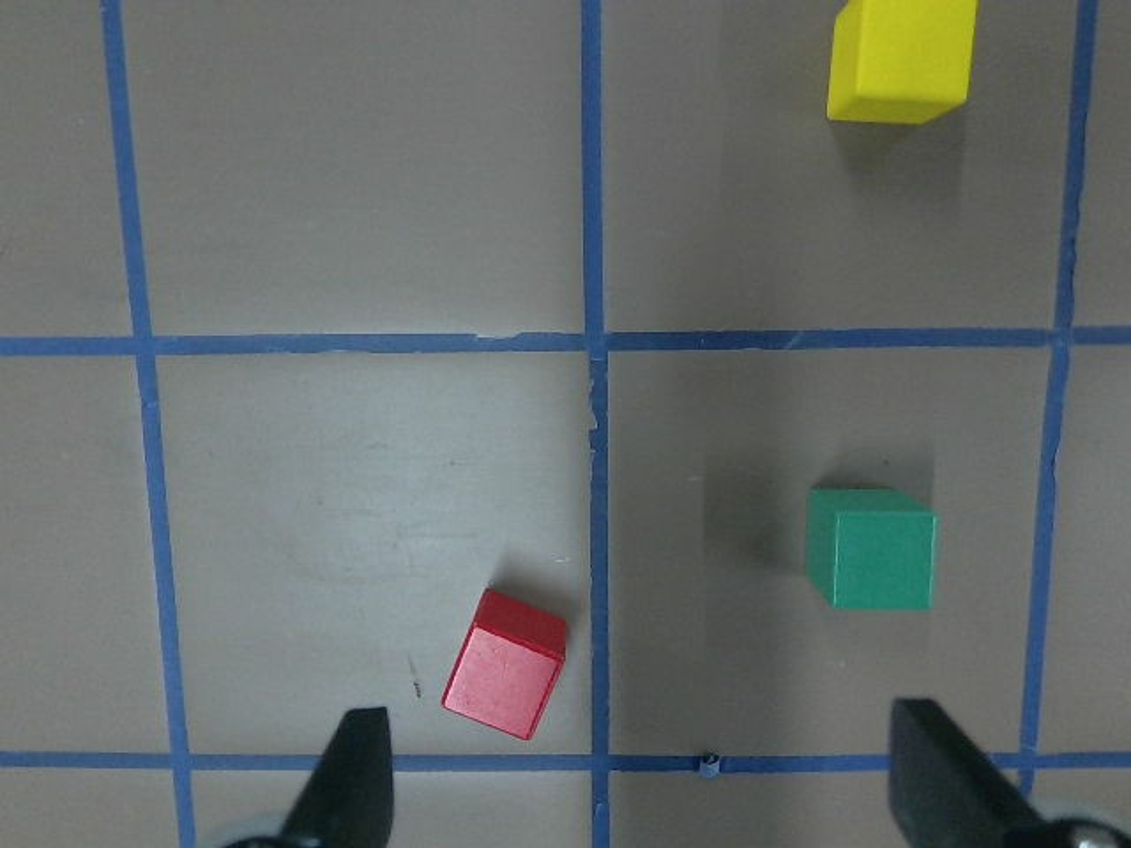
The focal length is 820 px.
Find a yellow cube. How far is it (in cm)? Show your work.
Position in the image: (902, 52)
Edges: (833, 61), (971, 61)
Size in the image = 971 - 833 = 138 px
True size ≈ 6.0 cm
Depth = focal length × true size / size in the image = 820 × 6.0 / 138 = 35.7 cm
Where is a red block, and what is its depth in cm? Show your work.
Position in the image: (513, 654)
Edges: (485, 724), (532, 606)
Size in the image = √((532 - 485)² + (724 - 606)²) = 127 px
True size ≈ 6.6 cm
Depth = focal length × true size / size in the image = 820 × 6.6 / 127 = 42.6 cm
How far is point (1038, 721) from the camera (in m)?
0.457
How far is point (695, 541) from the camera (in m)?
0.445
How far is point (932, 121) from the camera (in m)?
0.410
